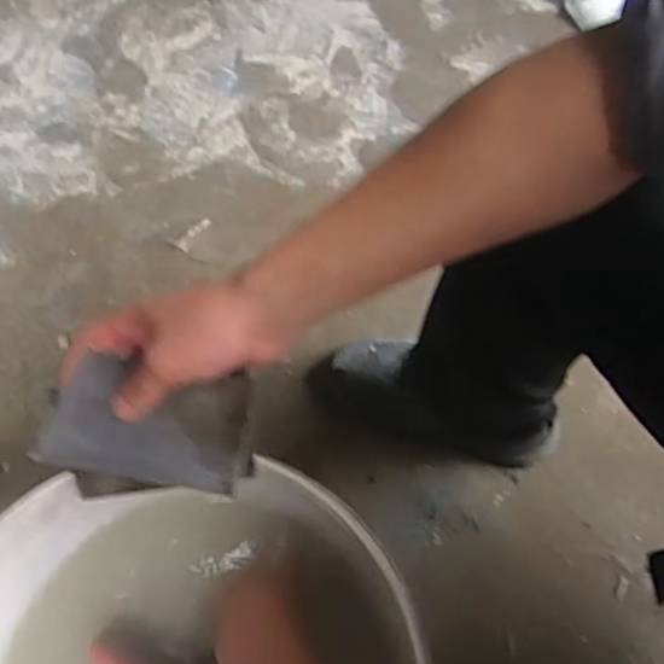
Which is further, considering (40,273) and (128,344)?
(40,273)

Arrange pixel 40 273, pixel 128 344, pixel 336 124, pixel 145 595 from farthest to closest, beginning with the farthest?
pixel 336 124
pixel 40 273
pixel 145 595
pixel 128 344

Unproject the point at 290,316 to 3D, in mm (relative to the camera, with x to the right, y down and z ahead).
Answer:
(-24, -9, 408)

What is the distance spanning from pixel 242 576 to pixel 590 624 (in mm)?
450

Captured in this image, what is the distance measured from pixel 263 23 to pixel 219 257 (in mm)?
471

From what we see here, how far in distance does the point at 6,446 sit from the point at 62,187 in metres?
0.395

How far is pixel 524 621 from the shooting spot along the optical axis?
2.517 ft

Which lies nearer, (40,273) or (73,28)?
(40,273)

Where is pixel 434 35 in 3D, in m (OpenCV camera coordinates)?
(0.171, -0.496, 1.184)

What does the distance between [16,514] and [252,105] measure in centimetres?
81.0

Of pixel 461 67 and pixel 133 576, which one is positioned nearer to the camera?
pixel 133 576

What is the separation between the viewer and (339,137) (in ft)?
3.537

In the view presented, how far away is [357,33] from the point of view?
118.2 centimetres

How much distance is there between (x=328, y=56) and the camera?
1158mm

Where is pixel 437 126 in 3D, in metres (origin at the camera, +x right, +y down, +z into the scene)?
(0.055, -0.107, 0.367)

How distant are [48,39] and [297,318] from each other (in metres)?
1.018

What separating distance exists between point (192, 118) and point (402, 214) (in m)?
0.820

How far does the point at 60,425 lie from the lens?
0.450m

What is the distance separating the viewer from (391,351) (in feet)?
2.838

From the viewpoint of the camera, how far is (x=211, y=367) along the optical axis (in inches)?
16.18

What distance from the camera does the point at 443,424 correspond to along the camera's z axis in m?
0.799

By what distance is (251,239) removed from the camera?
98.4cm

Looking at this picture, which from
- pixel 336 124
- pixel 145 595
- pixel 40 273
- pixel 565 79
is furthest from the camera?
pixel 336 124
